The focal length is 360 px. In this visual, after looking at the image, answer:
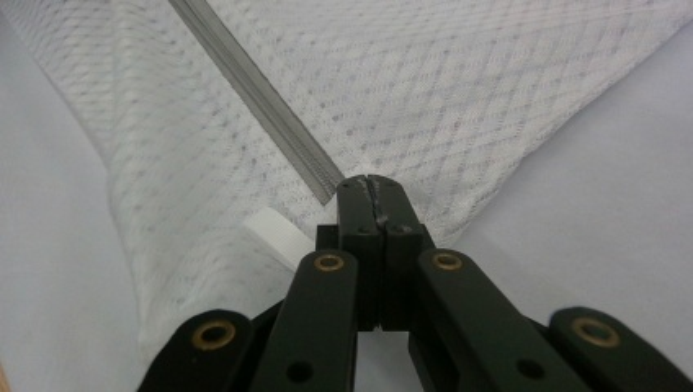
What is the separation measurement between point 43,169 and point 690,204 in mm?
233

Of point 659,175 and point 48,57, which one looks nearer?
point 659,175

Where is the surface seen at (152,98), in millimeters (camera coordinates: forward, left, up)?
(134, 73, 37)

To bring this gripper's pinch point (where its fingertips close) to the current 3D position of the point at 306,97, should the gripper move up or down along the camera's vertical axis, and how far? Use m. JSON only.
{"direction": "up", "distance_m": 0.042}

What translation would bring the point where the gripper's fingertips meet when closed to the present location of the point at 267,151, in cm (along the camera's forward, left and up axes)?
(0.4, 3.4, 2.1)

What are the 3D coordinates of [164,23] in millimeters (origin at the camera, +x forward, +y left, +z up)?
(173, 89, 84)

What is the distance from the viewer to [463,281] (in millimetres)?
64

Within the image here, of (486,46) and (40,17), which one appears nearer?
(486,46)

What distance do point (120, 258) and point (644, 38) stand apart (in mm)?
195

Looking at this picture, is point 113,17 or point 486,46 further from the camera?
point 113,17

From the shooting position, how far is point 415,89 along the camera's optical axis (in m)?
0.12

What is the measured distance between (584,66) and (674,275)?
77mm

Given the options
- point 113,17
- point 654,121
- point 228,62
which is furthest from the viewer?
point 113,17

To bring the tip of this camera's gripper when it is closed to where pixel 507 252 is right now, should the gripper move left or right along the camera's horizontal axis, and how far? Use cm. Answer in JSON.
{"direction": "right", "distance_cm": 3.9}

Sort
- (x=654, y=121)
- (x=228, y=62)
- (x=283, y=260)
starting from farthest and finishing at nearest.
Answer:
1. (x=228, y=62)
2. (x=654, y=121)
3. (x=283, y=260)

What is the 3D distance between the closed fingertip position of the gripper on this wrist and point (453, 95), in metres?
0.05

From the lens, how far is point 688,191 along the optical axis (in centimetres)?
10.5

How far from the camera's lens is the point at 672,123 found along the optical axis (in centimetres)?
11.5

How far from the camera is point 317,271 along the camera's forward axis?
0.07m

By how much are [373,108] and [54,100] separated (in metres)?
0.15

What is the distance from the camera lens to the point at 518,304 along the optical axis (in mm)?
98

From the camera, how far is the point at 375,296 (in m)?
0.08

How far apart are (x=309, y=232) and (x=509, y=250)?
59 mm

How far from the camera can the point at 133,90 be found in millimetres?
138

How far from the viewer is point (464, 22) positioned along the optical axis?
0.15 meters

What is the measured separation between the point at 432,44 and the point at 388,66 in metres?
0.02

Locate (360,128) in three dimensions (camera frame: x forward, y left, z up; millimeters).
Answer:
(115, -5, 22)
